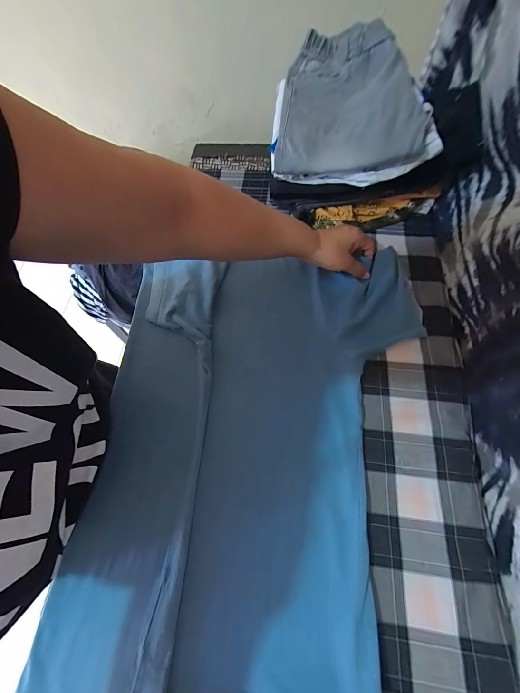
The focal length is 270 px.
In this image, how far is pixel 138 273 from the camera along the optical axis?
769mm

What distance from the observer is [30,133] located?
0.18 meters

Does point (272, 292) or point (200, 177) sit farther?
point (272, 292)

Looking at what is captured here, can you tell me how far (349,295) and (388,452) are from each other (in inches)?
9.15

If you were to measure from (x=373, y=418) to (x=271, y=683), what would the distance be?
0.29 m

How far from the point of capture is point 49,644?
0.952 feet

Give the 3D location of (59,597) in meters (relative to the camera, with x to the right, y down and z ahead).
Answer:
(-0.228, 0.286, 0.303)

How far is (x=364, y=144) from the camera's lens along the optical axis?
38.1 cm

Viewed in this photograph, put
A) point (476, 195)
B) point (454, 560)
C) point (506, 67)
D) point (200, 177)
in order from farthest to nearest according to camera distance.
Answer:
point (476, 195) > point (506, 67) > point (454, 560) > point (200, 177)

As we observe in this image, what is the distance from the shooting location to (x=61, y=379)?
24.6cm

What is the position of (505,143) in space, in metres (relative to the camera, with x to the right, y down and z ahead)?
(0.327, -0.270, 0.354)

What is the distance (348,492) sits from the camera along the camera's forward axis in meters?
0.33

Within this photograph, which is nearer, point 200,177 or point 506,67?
point 200,177

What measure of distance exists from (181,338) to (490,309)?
0.44 m

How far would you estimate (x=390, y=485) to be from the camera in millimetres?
334

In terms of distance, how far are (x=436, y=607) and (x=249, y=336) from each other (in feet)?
1.26

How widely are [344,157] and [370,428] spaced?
1.283ft

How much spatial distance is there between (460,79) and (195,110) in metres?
0.83

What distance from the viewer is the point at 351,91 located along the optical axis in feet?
1.43

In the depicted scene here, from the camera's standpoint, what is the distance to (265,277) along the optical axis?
42.2cm

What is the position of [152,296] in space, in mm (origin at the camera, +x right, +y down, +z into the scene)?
(-184, -86, 454)

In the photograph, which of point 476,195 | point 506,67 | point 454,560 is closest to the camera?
point 454,560

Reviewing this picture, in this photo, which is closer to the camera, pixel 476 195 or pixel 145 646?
pixel 145 646
